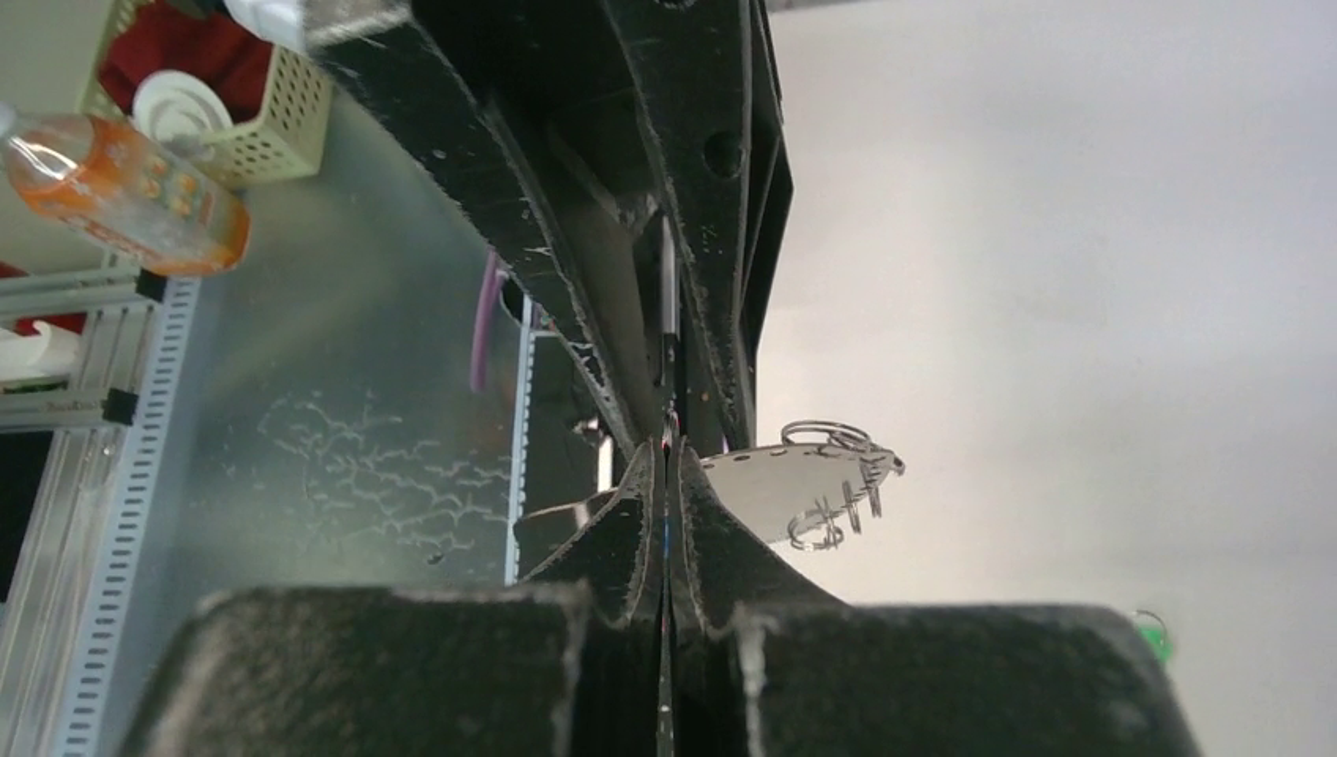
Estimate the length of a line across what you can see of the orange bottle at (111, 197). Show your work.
Actual size: about 9.6 cm
Opposite edges: (90, 239), (144, 135)
Apparent size = sqrt((144 - 90)^2 + (239 - 135)^2) = 117 px
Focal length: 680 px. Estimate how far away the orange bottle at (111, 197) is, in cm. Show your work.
Depth = focal length * actual size / apparent size = 680 * 9.6 / 117 = 55.8 cm
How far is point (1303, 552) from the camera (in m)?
0.416
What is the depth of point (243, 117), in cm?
64.3
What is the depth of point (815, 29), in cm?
60.5
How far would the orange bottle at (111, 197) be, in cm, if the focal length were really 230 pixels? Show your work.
Depth = focal length * actual size / apparent size = 230 * 9.6 / 117 = 18.9 cm
